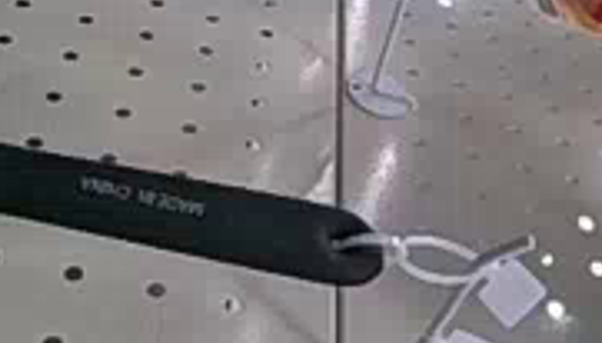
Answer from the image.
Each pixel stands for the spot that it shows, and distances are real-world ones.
Operator: distance point (114, 261) and point (194, 134)
Robot: about 3 inches
Operator: At what distance from the camera does the spot at (108, 184) appear?
Robot: about 7 inches
Operator: How much distance lies between the spot at (108, 184) and point (18, 278), point to point?
Robot: about 4 inches
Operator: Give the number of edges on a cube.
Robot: Twelve edges
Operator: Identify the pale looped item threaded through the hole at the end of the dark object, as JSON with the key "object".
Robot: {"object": "tie or cord loop"}
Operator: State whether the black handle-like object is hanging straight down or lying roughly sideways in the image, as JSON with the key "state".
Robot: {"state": "roughly sideways"}
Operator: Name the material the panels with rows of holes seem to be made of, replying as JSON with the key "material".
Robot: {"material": "metal"}
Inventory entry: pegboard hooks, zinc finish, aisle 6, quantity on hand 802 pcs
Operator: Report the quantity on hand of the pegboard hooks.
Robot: There are 802 pcs of the pegboard hooks on hand.
